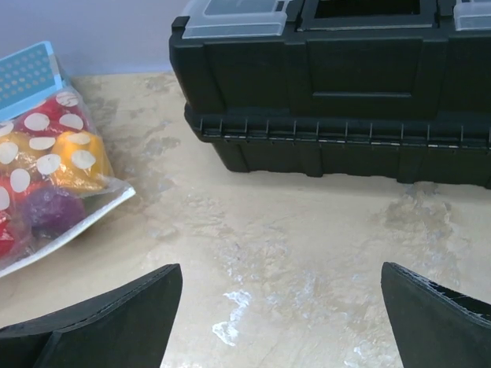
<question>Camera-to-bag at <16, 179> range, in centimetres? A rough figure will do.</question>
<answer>It's about 42 cm away.</answer>
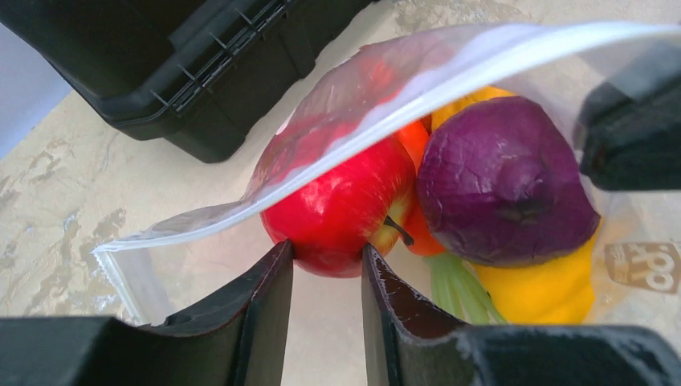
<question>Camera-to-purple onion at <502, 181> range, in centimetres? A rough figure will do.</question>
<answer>It's about 13 cm away.</answer>
